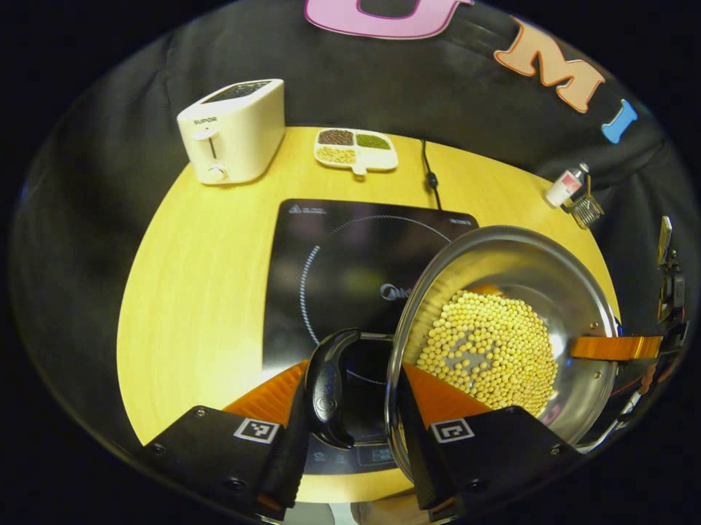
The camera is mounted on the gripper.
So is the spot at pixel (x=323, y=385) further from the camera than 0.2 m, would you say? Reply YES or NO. NO.
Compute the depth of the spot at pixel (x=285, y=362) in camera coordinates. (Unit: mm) It's about 191 mm away.
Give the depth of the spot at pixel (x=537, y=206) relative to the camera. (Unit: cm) Roughly 44.6 cm from the viewpoint.
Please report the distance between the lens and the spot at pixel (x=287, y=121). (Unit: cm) 43.2 cm from the camera.
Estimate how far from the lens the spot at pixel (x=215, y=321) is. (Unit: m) Around 0.232 m.
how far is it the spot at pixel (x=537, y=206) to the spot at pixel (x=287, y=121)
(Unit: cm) approx 66.1 cm
